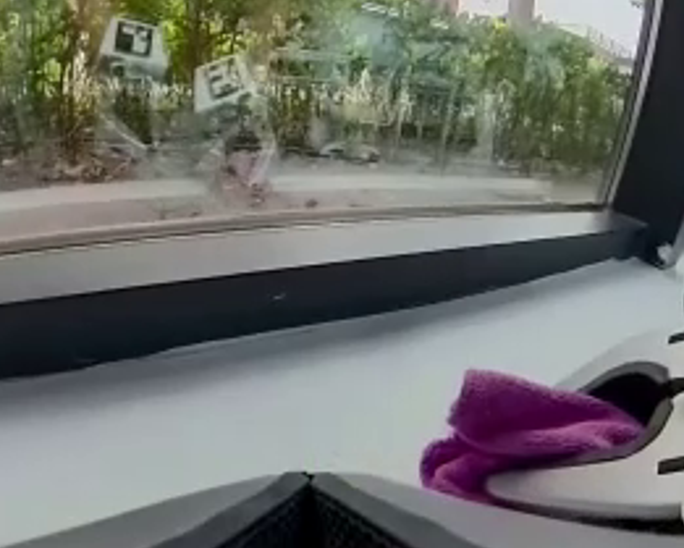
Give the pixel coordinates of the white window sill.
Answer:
(116, 439)

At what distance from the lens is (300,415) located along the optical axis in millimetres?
220

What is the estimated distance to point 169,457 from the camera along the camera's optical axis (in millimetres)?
178

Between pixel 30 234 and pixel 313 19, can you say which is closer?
pixel 30 234

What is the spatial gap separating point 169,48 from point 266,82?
79 mm

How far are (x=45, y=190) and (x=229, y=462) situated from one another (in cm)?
23.2

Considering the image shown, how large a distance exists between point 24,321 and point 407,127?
1.153ft

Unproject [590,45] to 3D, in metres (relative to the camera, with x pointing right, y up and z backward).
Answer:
(0.335, 0.302, -0.447)

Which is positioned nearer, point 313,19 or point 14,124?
point 14,124

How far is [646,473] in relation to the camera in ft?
0.359

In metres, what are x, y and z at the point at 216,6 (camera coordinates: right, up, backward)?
(-0.089, 0.199, -0.251)

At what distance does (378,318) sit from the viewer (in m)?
0.316

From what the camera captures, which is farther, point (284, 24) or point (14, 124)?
point (284, 24)

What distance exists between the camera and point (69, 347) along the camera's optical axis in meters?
0.203

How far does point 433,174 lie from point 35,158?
0.364m

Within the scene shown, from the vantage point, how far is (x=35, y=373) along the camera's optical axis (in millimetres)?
197

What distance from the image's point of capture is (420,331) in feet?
1.016

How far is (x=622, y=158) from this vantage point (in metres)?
0.559
